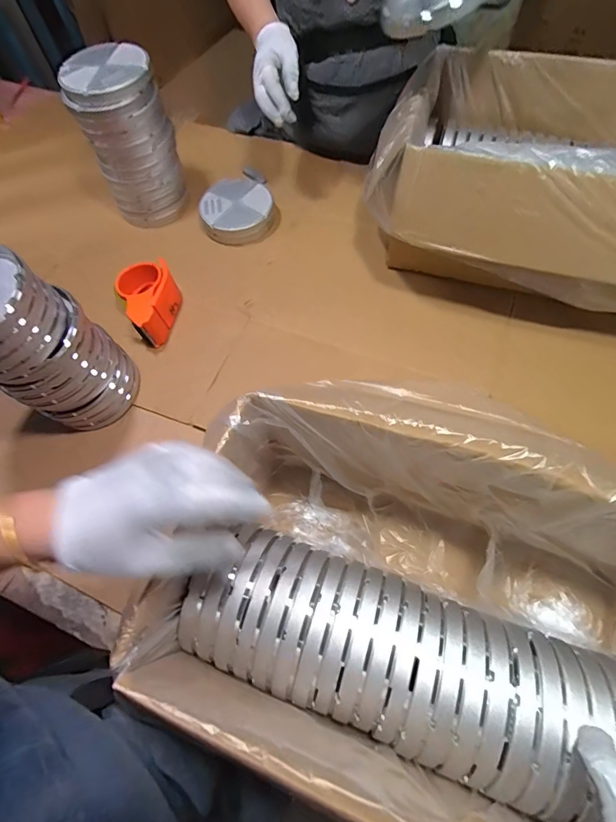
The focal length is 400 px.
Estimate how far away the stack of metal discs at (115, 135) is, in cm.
71.2
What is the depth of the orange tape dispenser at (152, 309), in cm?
66.3
